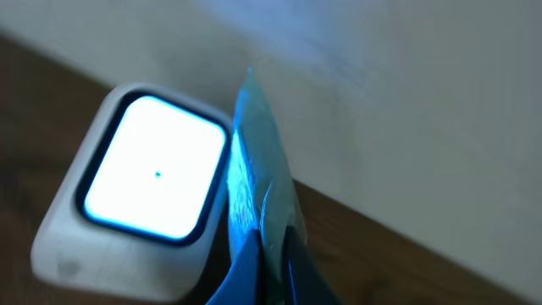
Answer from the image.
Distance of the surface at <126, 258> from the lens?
13.9 centimeters

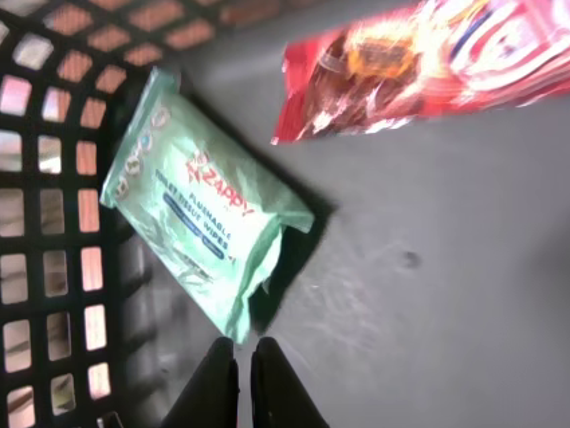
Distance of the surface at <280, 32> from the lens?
19.9 centimeters

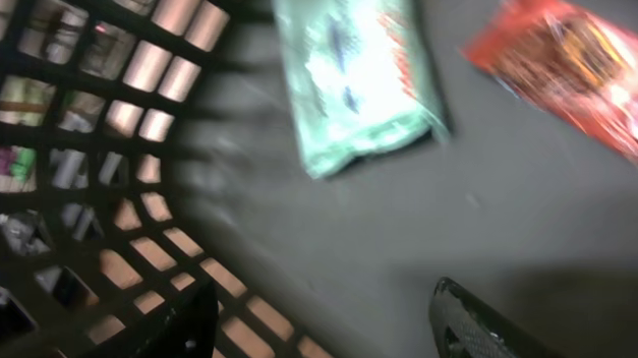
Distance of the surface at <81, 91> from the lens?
15.8 centimeters

